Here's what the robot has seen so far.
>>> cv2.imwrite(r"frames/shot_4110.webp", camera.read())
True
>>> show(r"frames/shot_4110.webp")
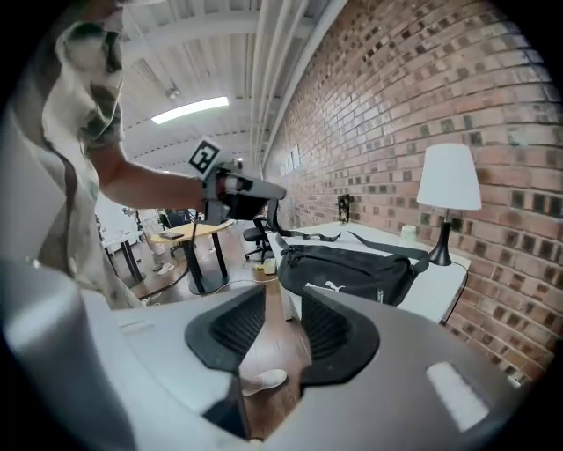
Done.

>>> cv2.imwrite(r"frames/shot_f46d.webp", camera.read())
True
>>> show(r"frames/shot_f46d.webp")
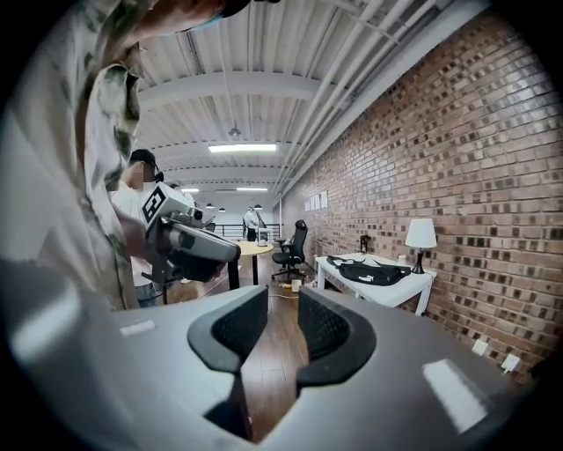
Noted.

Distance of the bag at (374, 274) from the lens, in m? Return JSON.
{"value_m": 0.7}
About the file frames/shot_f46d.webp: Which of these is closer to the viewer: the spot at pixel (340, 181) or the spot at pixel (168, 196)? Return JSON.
{"value": "spot at pixel (168, 196)"}
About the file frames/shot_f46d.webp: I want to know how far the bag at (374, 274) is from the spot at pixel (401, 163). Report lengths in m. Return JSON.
{"value_m": 0.9}
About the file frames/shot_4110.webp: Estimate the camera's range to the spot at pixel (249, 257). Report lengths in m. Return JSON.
{"value_m": 2.2}
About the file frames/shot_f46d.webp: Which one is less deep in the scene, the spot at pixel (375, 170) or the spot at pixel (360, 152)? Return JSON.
{"value": "spot at pixel (375, 170)"}
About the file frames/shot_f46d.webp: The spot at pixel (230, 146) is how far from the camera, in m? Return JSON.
{"value_m": 2.0}
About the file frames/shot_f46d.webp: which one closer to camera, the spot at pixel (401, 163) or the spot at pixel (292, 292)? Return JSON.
{"value": "spot at pixel (401, 163)"}
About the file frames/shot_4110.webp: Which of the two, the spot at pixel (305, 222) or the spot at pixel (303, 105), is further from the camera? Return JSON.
{"value": "spot at pixel (305, 222)"}
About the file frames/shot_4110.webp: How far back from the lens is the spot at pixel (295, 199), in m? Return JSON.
{"value_m": 2.2}
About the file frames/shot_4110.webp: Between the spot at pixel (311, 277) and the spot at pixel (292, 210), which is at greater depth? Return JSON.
{"value": "spot at pixel (292, 210)"}
